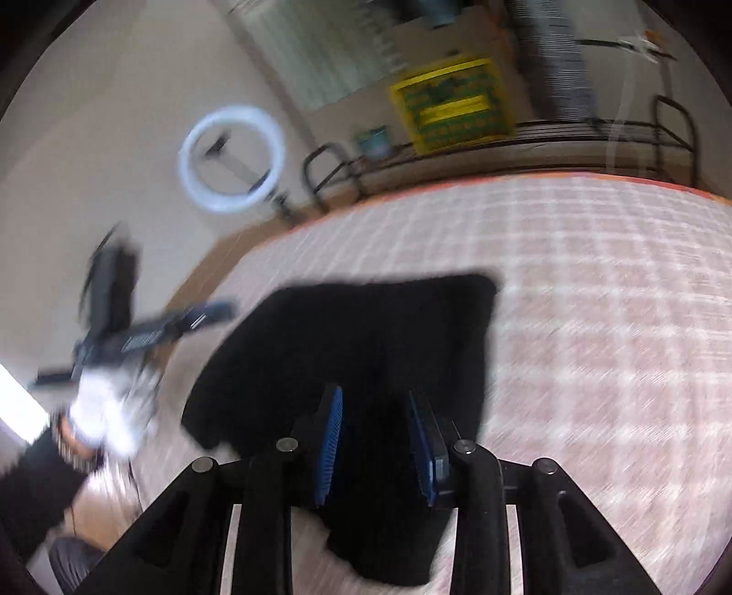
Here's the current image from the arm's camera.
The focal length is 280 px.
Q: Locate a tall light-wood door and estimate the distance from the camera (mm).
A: The camera can't see the tall light-wood door from here.
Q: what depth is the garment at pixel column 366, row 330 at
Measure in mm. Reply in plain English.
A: Maybe 253 mm.
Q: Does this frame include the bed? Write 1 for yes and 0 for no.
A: 1
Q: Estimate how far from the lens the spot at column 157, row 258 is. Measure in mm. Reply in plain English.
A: Roughly 2036 mm from the viewpoint.
